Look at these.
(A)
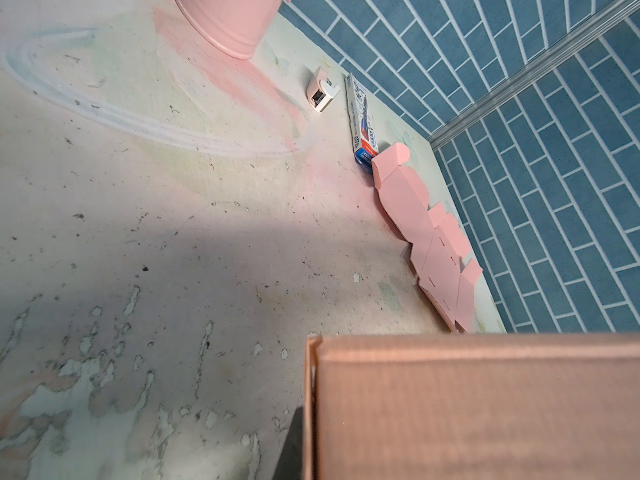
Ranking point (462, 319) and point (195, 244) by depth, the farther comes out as point (462, 319).
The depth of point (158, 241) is 17.1 centimeters.
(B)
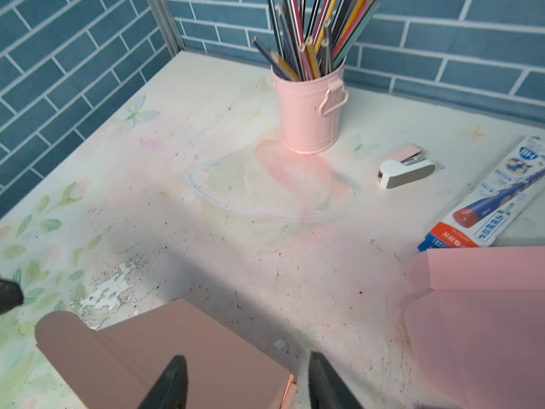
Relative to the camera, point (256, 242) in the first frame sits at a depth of 22.6 centimeters.
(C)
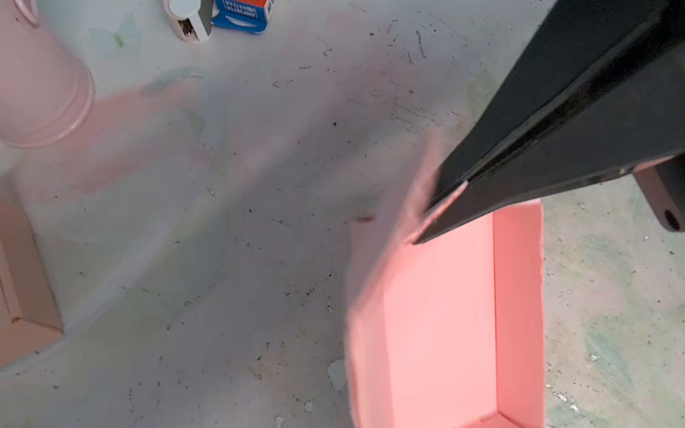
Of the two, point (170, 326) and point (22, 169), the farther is point (22, 169).
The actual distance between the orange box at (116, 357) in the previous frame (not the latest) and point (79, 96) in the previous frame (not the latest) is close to 61.6 centimeters.
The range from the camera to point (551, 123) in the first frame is 69.4 centimeters.
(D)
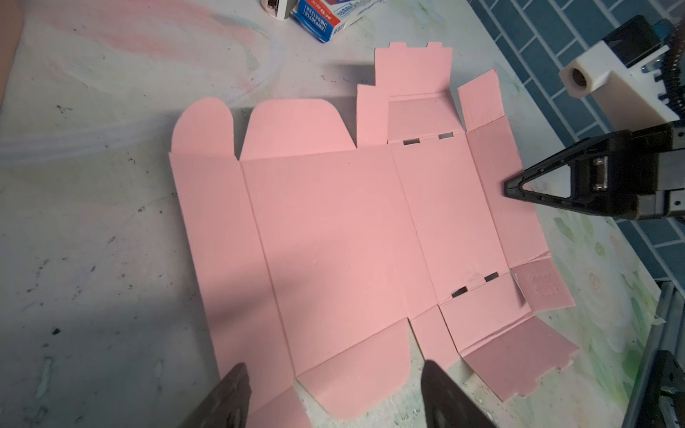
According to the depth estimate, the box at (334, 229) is 19.4 centimeters from the camera.
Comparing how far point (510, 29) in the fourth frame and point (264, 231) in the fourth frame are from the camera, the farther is point (510, 29) in the fourth frame.
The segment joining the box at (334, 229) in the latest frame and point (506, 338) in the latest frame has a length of 19.5 centimeters.
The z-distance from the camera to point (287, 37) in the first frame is 42.7 centimeters.
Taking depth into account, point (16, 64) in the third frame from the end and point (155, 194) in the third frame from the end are 37.3 centimeters apart.
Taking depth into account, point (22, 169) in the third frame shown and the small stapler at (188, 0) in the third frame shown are 19.0 centimeters apart.
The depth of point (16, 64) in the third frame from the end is 45.5 centimeters.
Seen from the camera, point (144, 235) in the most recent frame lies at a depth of 14.9 centimeters.
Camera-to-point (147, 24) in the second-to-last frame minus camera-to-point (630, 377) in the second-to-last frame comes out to 14.9 centimeters.
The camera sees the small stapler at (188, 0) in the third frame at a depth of 40.0 centimeters.
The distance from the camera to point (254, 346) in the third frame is 30.4 centimeters.
